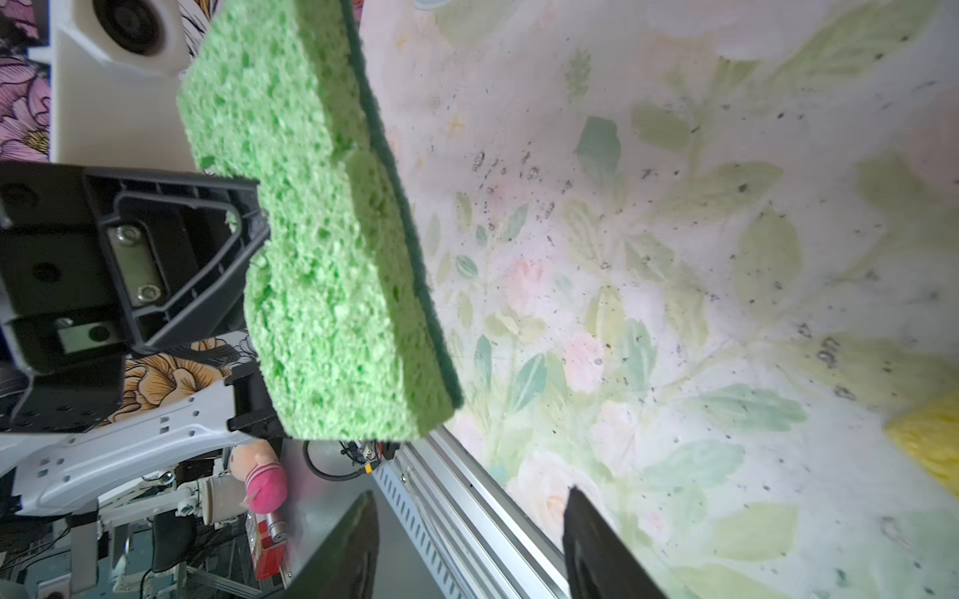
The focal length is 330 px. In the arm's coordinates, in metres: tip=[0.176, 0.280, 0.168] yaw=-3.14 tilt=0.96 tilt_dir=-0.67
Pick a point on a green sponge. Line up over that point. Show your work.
Green sponge: at (277, 105)
Where the gripper would land: (661, 419)
Error right in the picture ≈ -0.016 m
Error up in the picture ≈ 0.098 m
Picture right, in the arm's axes = (cos(yaw), sin(yaw)) = (cos(-3.14), sin(-3.14)) = (-1.000, -0.002)
Picture up, in the arm's axes = (-sin(yaw), cos(yaw)) = (0.002, -1.000)
Move = error right * picture right + error up * picture up = -0.016 * (-1.000, -0.002) + 0.098 * (0.002, -1.000) = (0.016, -0.098) m
Target = tip + move = (0.176, 0.280) + (0.016, -0.098) = (0.192, 0.182) m
Length of the move = sqrt(0.016^2 + (-0.098)^2) = 0.099 m
Already lined up (within 0.02 m)? 0.099 >= 0.02, so no
